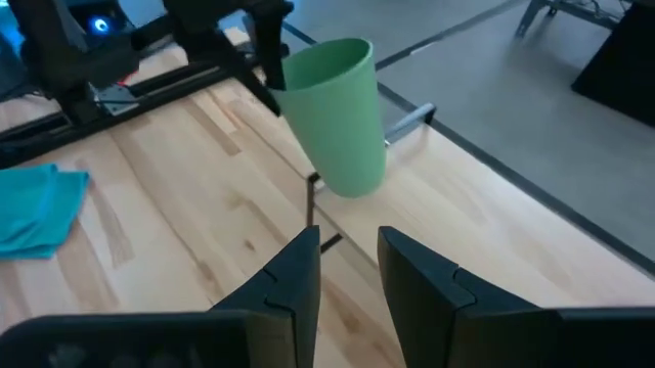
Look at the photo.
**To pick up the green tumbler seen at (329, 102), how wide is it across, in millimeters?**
73 millimeters.

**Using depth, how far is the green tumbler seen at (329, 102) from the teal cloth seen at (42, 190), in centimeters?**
52 centimeters.

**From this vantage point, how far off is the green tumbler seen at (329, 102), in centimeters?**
24 centimeters.

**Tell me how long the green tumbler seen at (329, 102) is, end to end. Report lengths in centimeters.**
13 centimeters.

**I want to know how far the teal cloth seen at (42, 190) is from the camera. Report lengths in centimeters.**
51 centimeters.

